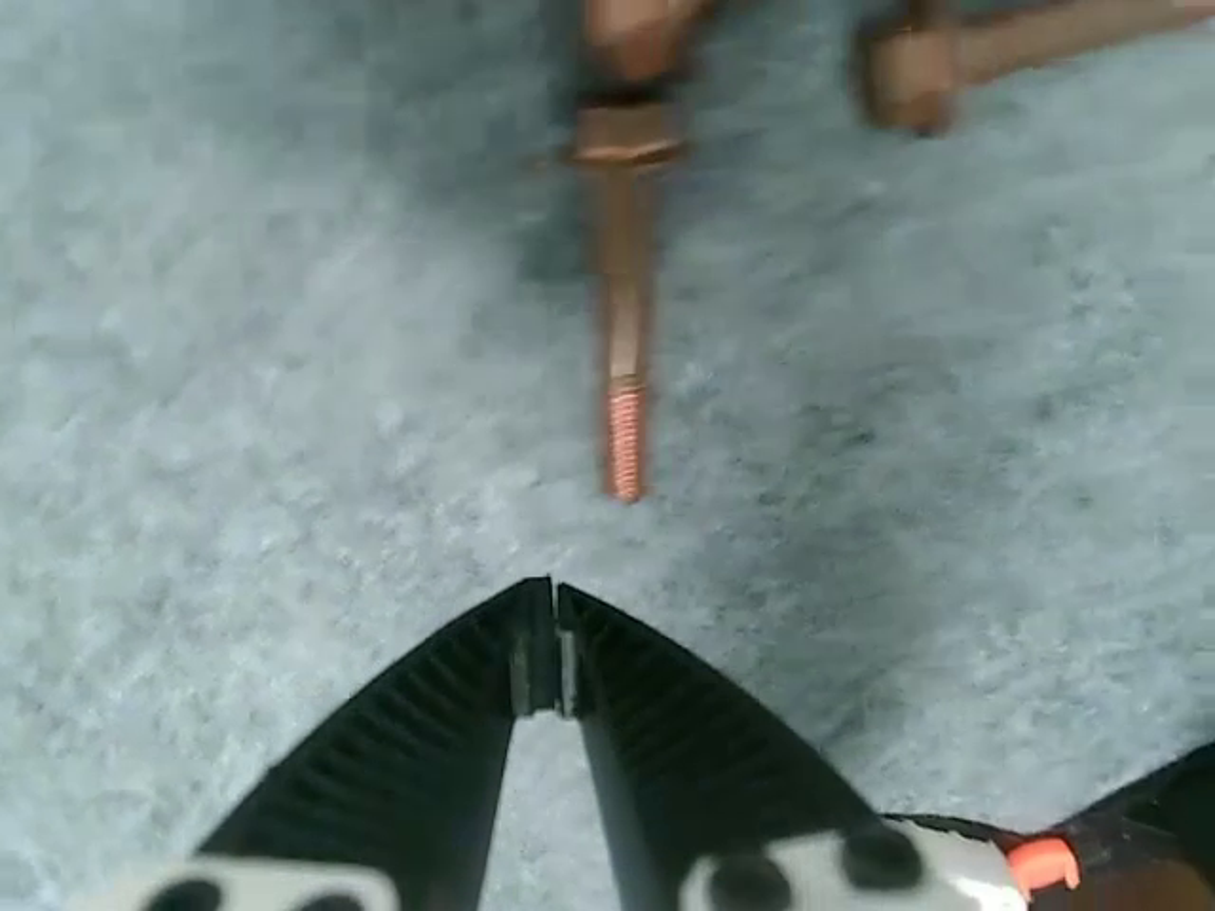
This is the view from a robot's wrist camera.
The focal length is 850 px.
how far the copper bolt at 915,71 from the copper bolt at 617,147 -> 45 millimetres
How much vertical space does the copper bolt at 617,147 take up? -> 15 millimetres
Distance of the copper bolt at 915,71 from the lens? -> 127 millimetres
